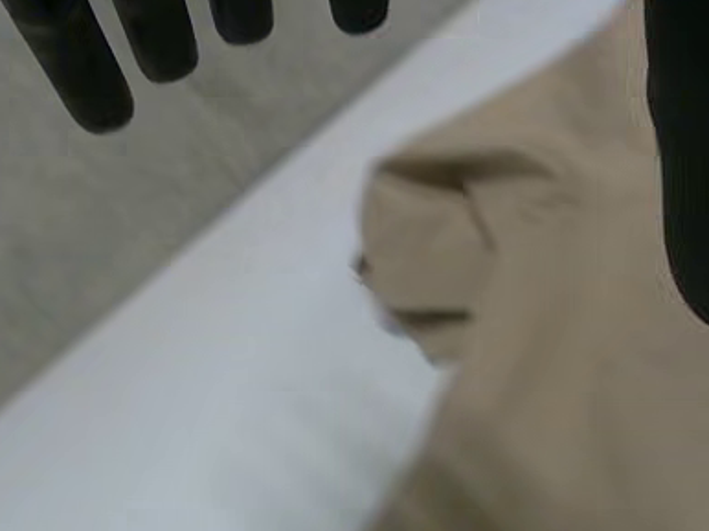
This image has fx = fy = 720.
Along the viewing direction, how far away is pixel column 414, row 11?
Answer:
Estimated at 80.1 cm.
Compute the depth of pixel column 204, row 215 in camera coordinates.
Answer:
It's 73.1 cm away.
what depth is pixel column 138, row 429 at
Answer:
It's about 51.5 cm away.
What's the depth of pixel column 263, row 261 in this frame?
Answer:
Close to 62.0 cm.
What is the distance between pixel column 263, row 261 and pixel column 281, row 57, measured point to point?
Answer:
Roughly 24.0 cm in a straight line.
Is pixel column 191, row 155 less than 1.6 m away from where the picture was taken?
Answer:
yes
